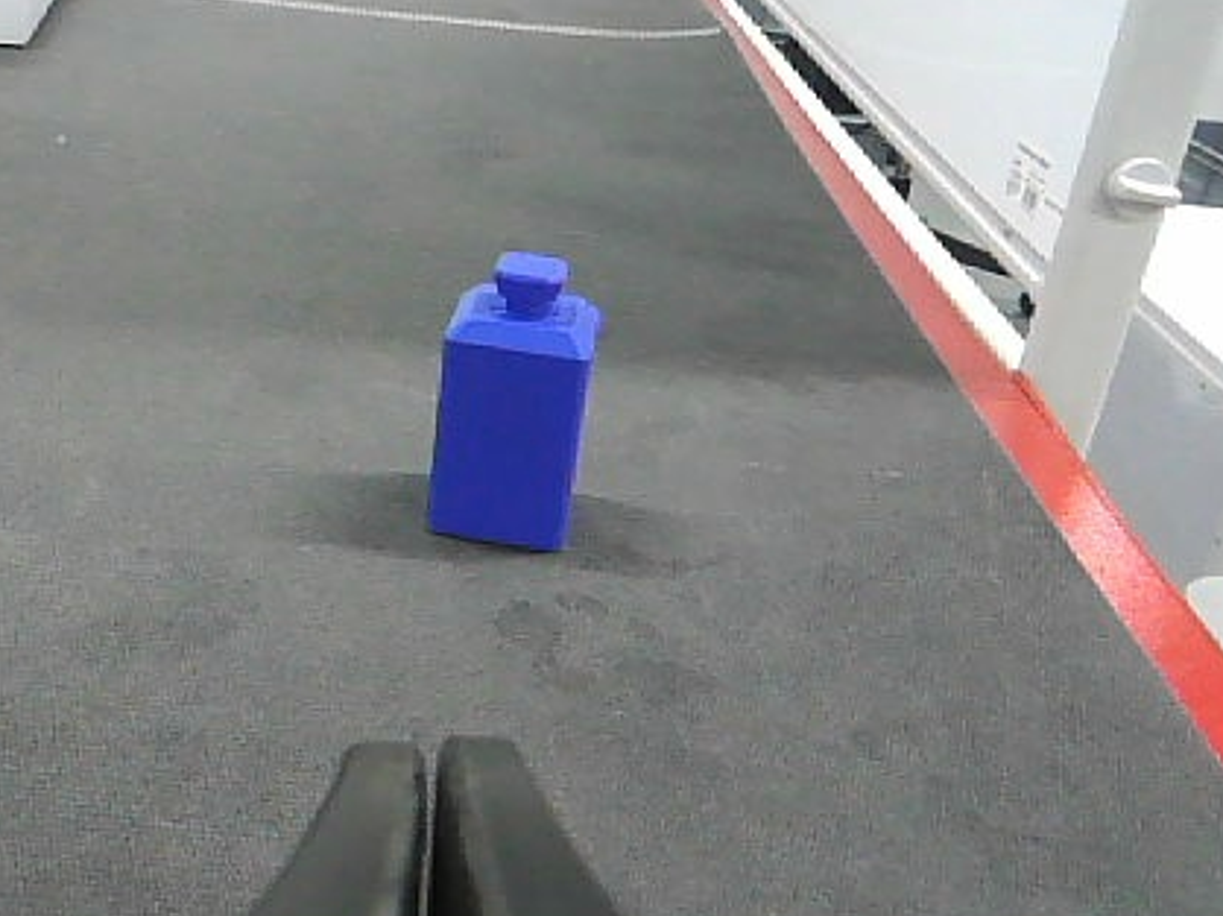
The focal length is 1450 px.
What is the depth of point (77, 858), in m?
0.336
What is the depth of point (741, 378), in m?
0.622
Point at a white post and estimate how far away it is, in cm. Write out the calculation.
Pixel: (1139, 124)
Opposite edges: (1092, 114), (1185, 142)
Size in pixels = sqrt((1185 - 1092)**2 + (142 - 114)**2) = 97 px
Physical size ~ 3.8 cm
Distance from the camera = focal length * physical size / size in pixels = 1450 * 3.8 / 97 = 56.8 cm
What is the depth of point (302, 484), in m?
0.507
